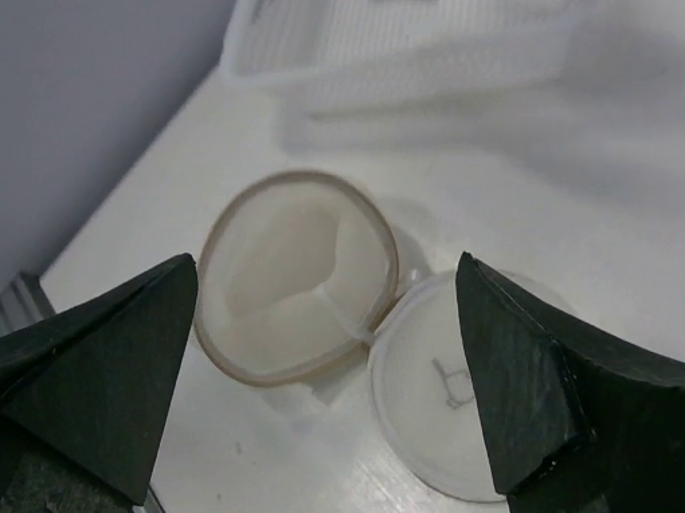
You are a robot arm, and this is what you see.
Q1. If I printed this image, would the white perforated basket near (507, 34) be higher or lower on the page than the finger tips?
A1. higher

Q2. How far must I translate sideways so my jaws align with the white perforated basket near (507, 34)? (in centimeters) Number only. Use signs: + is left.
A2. -12.3

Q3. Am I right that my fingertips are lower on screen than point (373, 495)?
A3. no

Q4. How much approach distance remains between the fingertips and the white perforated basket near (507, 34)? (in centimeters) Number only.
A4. 26.1

